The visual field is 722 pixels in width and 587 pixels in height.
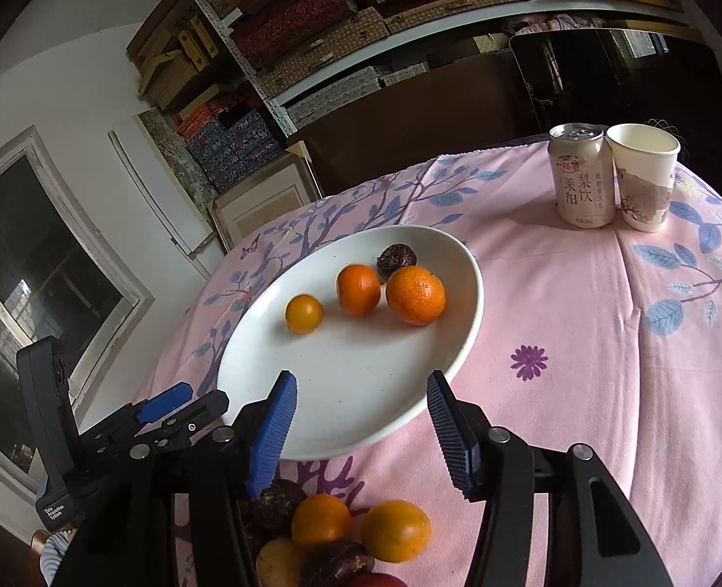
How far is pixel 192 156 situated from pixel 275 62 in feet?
2.539

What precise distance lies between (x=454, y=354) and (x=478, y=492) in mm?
114

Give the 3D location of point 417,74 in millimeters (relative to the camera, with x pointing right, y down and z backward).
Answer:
(191, -752, -809)

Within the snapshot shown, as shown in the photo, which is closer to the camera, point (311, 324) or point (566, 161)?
point (566, 161)

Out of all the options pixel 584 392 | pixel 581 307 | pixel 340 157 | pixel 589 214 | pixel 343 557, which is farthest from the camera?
pixel 340 157

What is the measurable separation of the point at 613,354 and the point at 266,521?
25.0 cm

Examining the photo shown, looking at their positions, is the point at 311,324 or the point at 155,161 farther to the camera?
the point at 155,161

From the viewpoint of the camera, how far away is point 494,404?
0.164 m

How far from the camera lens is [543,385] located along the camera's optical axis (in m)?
0.155

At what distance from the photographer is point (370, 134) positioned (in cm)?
99.5

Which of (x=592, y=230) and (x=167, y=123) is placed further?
(x=167, y=123)

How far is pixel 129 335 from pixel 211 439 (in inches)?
53.19

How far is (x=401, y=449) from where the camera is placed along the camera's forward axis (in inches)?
6.78

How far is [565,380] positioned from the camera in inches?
5.83

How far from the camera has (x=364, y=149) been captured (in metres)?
1.041

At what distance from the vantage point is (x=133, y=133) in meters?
0.998

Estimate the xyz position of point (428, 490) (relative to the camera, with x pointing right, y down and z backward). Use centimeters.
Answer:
(3.9, 11.5, -14.5)

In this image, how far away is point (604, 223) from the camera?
0.205m

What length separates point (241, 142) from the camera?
1231 mm

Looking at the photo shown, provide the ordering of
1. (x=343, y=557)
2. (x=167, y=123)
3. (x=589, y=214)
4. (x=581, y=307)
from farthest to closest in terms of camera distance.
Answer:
(x=167, y=123) > (x=589, y=214) > (x=581, y=307) > (x=343, y=557)

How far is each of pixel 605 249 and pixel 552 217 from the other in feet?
0.246

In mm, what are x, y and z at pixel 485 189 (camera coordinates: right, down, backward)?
(160, -135, -345)

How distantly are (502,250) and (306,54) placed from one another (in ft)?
3.483
